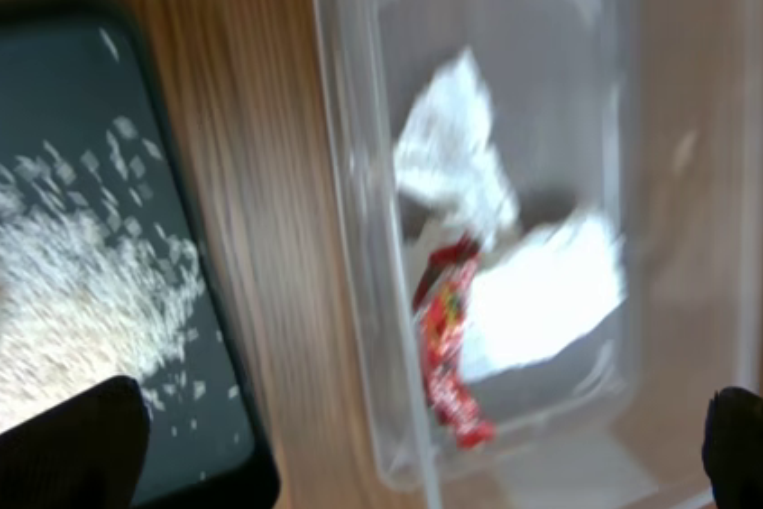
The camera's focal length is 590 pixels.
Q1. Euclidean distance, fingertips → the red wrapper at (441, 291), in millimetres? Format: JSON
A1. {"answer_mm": 202}

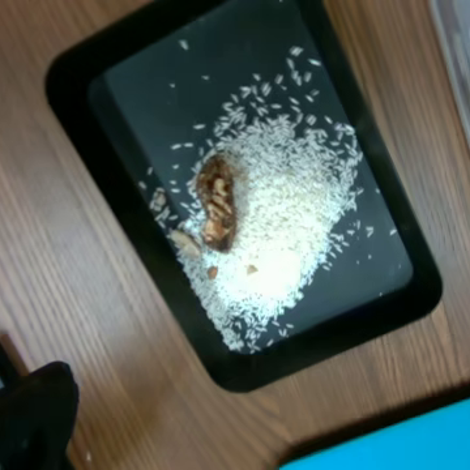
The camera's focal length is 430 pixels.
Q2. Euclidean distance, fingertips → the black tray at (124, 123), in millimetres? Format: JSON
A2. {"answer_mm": 274}

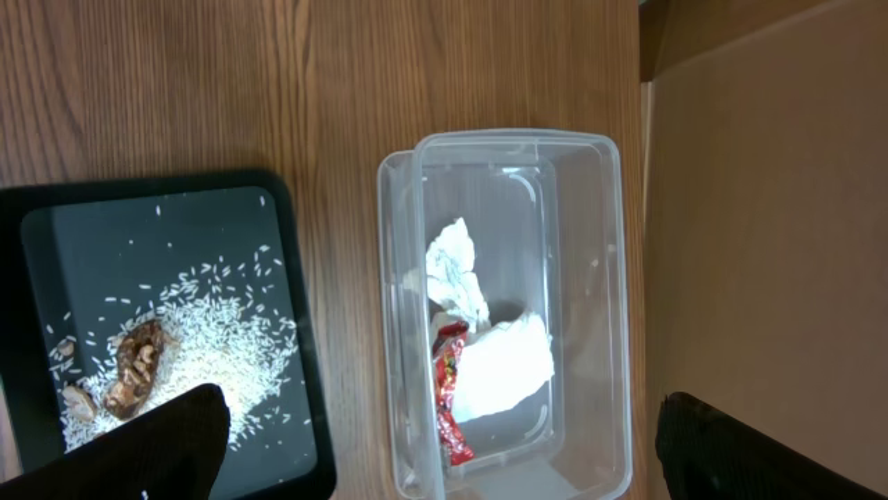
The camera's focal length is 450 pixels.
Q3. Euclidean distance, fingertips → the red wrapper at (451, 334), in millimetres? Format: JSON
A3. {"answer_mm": 286}

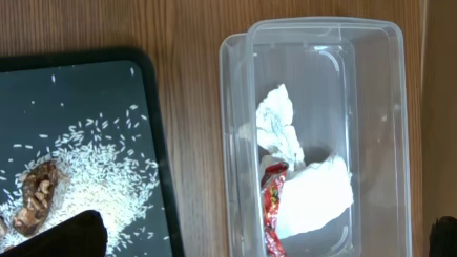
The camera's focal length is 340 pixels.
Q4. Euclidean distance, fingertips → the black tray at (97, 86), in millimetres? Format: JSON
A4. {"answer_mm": 318}

